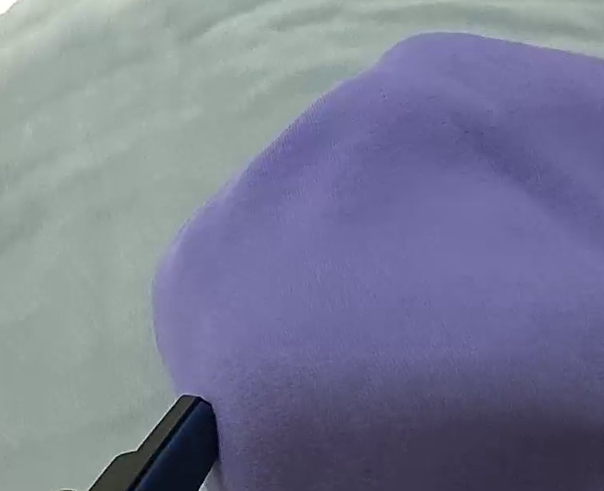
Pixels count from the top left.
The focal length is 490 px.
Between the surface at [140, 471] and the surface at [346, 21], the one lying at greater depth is the surface at [346, 21].
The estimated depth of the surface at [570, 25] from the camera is 301 millimetres.
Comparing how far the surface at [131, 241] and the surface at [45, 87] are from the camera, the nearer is the surface at [131, 241].
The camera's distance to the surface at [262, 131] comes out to 308 millimetres.
